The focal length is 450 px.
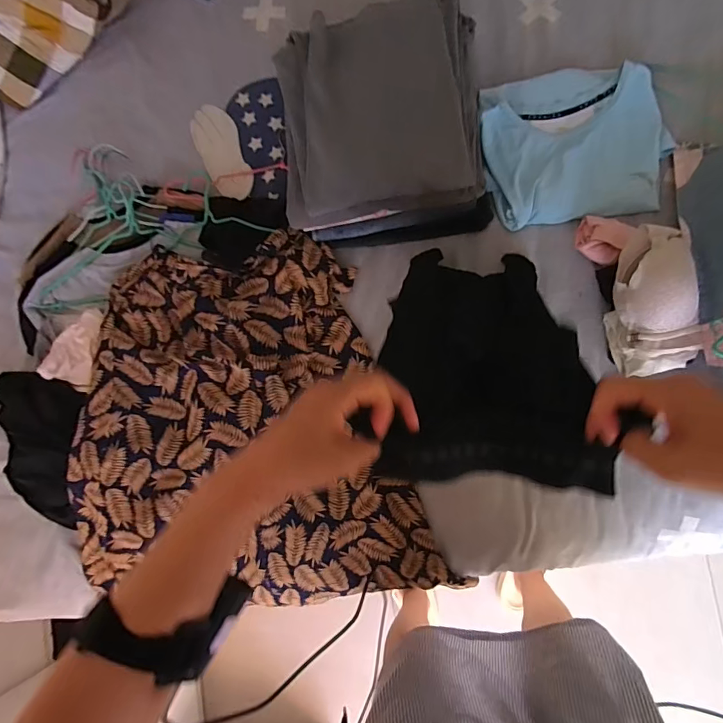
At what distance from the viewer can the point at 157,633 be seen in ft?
0.840

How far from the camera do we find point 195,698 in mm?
1152

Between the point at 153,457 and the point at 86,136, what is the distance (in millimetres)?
618

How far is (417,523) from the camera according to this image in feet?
2.370

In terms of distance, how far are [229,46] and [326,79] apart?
30.5 cm

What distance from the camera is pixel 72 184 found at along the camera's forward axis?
3.088ft

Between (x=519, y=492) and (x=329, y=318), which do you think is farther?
(x=329, y=318)

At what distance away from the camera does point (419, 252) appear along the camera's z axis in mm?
757

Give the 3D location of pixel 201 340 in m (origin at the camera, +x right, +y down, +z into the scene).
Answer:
(-0.265, -0.031, 0.786)

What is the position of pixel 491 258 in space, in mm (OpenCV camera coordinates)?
(217, -165, 742)

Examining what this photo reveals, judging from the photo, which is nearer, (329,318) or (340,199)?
(340,199)

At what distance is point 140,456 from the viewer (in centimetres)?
77.9

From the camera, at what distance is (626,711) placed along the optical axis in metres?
0.509

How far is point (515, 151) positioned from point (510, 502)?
1.845ft

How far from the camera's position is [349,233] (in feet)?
2.498

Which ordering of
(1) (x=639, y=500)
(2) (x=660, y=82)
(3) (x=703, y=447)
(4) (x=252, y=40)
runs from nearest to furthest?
(3) (x=703, y=447), (1) (x=639, y=500), (2) (x=660, y=82), (4) (x=252, y=40)

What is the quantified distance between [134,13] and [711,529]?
4.367 ft

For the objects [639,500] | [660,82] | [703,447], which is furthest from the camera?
[660,82]

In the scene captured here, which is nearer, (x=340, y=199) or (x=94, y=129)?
(x=340, y=199)

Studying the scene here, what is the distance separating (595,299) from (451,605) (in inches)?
33.30

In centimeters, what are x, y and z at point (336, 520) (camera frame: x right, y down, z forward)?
(-4.0, 27.4, 75.1)

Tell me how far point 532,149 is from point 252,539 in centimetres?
78.1

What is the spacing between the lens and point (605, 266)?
0.690m
